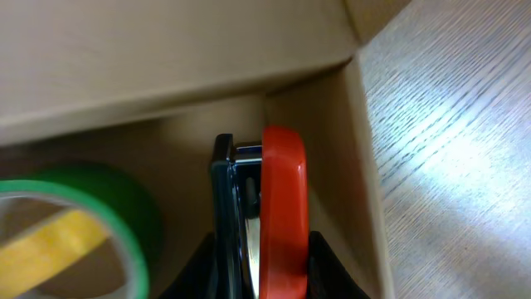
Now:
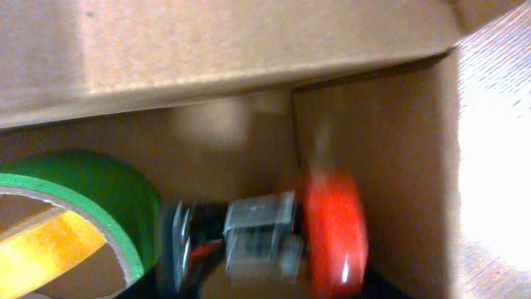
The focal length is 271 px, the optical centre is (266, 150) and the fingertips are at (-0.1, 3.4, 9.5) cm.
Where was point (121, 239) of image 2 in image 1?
[121, 231]
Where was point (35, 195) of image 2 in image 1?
[48, 197]
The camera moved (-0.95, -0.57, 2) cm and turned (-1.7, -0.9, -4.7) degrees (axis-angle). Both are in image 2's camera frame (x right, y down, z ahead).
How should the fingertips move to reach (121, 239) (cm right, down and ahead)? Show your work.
Match in image 1: (121, 231)
Lens distortion: small
With the camera's turn undone = (121, 231) rotated by (1.7, 0.9, 4.7) degrees = (122, 210)
Shift in y = 210 − 239 = -29 px
Pixels from centre = 210 − 150 = 60 px
Depth = (focal length × move down − pixels from centre × move ahead) / shift = (271 × (-0.57) − 60 × 2) / (-29) = (-154.47 − 120) / (-29) = -274.47 / (-29) = 9.5 cm
Right of the camera = (x − centre x) × depth / focal length = (121 − 266) × 9.5 / 271 = -5.1 cm
Down from the camera = (y − centre y) × depth / focal length = (239 − 150) × 9.5 / 271 = 3.1 cm
From the fingertips = (right, down, depth) − fingertips = (-5.1, 3.1, 9.5) − (-0.1, 3.4, 9.5) = (-5.0, -0.3, 0.0) cm
Would closing now pinch that exact spot? no
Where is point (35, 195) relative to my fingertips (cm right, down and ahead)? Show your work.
Match in image 1: (48, 197)
Lens distortion: small
With the camera's turn undone = (48, 197) rotated by (1.7, 0.9, 4.7) degrees = (53, 171)
Shift in y = 171 − 195 = -24 px
Pixels from centre = 171 − 150 = 21 px
Depth = (focal length × move down − pixels from centre × move ahead) / shift = (271 × (-0.57) − 21 × 2) / (-24) = (-154.47 − 42) / (-24) = -196.47 / (-24) = 8.2 cm
Right of the camera = (x − centre x) × depth / focal length = (35 − 266) × 8.2 / 271 = -7.0 cm
Down from the camera = (y − centre y) × depth / focal length = (195 − 150) × 8.2 / 271 = 1.4 cm
From the fingertips = (right, down, depth) − fingertips = (-7.0, 1.4, 8.2) − (-0.1, 3.4, 9.5) = (-6.9, -2.0, -1.3) cm
Would closing now pinch that exact spot? no
